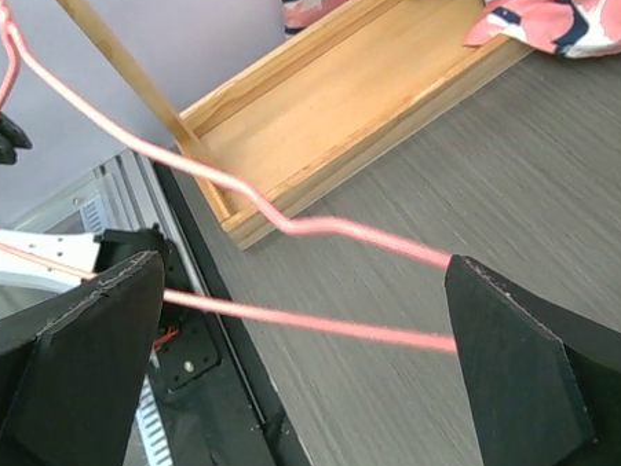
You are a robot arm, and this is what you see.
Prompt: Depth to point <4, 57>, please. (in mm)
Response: 673 millimetres

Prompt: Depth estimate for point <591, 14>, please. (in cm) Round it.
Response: 60 centimetres

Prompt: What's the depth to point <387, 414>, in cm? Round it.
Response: 54 centimetres

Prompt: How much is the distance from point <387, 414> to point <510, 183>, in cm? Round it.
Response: 29 centimetres

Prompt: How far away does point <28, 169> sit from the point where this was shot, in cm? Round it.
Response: 81 centimetres

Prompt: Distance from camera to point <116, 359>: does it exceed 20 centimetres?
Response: no

